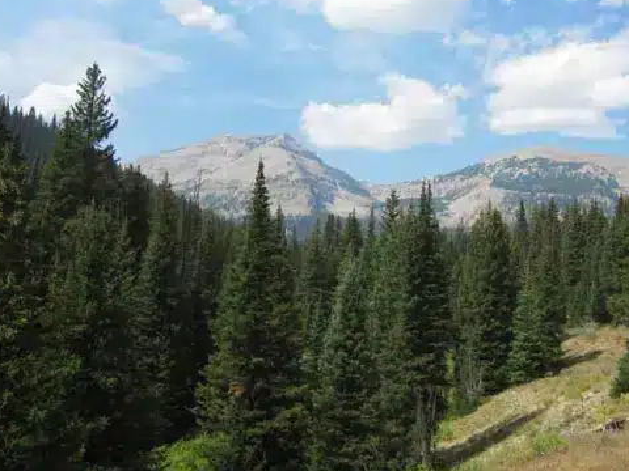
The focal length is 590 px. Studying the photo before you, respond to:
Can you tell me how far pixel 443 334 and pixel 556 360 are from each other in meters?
22.9

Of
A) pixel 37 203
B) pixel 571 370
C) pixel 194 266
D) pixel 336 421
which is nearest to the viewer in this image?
pixel 336 421

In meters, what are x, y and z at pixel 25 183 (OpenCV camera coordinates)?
(-9.34, -1.68, 19.42)

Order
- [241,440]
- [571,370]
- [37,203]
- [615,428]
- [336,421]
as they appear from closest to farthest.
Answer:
[615,428]
[241,440]
[336,421]
[37,203]
[571,370]

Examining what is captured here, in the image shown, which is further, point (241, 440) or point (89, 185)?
point (89, 185)

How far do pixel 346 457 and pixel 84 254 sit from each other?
744 inches

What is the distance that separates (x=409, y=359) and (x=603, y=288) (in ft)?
127

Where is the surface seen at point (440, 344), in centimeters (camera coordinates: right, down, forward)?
(829, 716, 3838)

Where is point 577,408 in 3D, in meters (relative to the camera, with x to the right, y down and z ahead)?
(16.60, 10.96, 36.79)

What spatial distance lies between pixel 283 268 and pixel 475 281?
3018 cm

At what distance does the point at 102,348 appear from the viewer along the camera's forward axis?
22976 mm

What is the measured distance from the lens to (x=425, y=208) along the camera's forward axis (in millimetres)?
41554

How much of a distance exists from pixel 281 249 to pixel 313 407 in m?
10.2

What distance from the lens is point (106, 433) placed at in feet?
75.3

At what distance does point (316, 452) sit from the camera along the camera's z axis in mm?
34436

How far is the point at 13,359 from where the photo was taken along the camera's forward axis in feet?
54.6

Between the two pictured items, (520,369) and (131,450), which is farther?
(520,369)

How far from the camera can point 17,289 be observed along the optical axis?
56.6 ft

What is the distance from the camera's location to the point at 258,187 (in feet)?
107

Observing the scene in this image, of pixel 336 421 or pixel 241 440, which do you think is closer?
pixel 241 440

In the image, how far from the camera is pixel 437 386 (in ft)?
125

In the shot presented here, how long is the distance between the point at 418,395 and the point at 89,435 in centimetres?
2120

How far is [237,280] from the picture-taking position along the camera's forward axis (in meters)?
30.5
